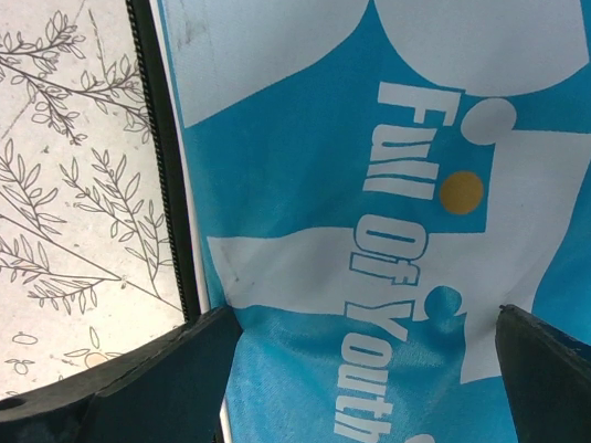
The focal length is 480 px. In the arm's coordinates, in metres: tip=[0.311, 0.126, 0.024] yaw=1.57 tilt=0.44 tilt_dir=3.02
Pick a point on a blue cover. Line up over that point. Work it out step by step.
Blue cover: at (473, 147)
Going straight down, the gripper lands at: (363, 313)
Gap right in the picture ≈ 0.028 m
Gap up in the picture ≈ 0.053 m
Picture right, in the arm's axes = (cos(yaw), sin(yaw)) = (cos(1.57), sin(1.57)) = (0.001, 1.000)
Picture up, in the arm's axes = (-sin(yaw), cos(yaw)) = (-1.000, 0.001)
Move = gap right × picture right + gap up × picture up = 0.028 × (0.001, 1.000) + 0.053 × (-1.000, 0.001) = (-0.053, 0.028) m
New position = tip + move = (0.311, 0.126) + (-0.053, 0.028) = (0.258, 0.154) m
Length of the move = √((-0.053)² + 0.028²) = 0.060 m
Lined up before the move (within 0.02 m)? 0.060 ≥ 0.02, so no
